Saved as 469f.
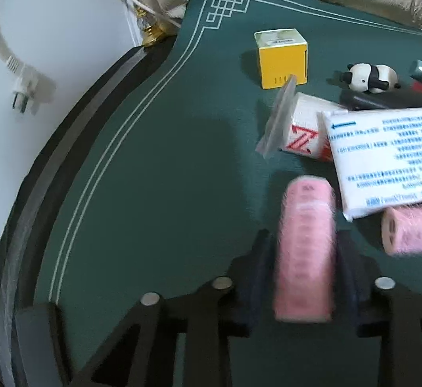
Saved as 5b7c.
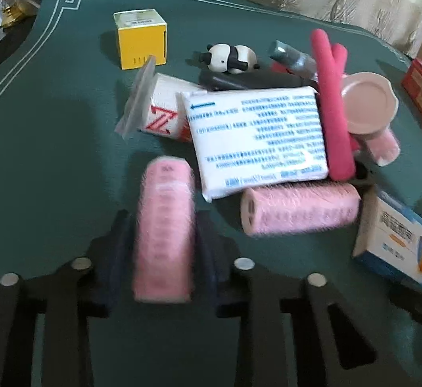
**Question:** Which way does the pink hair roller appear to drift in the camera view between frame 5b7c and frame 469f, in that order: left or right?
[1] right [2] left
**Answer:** 1

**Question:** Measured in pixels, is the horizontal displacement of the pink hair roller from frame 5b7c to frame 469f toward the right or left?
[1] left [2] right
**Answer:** 2

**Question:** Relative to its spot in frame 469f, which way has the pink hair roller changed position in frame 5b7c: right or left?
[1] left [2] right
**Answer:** 1

